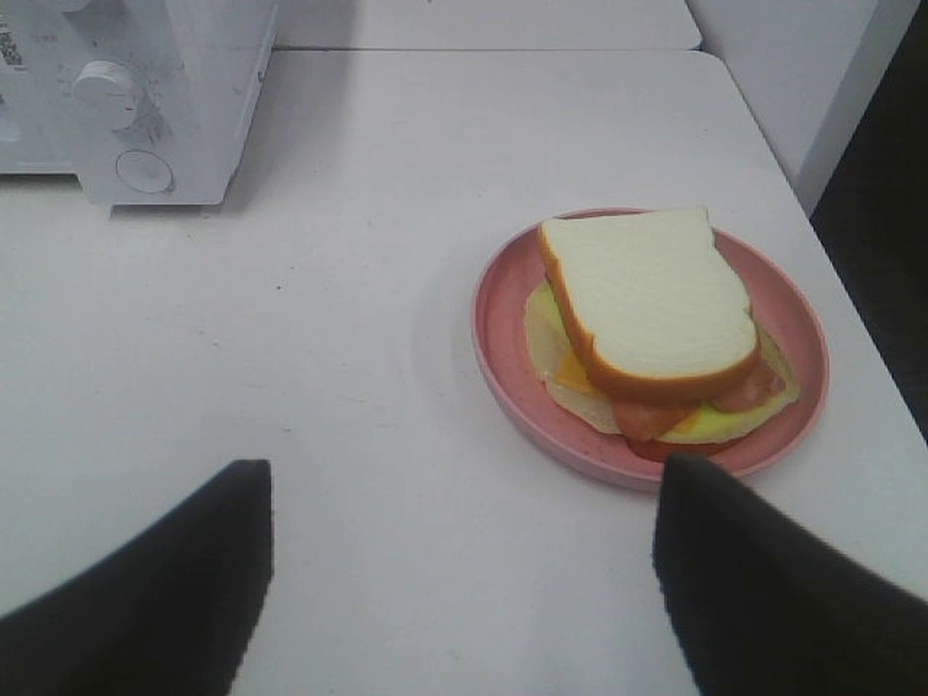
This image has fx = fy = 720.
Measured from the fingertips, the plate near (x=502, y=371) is 0.31 m away.
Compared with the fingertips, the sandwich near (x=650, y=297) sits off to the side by 0.11 m right.
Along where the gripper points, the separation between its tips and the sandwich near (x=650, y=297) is 0.29 m.
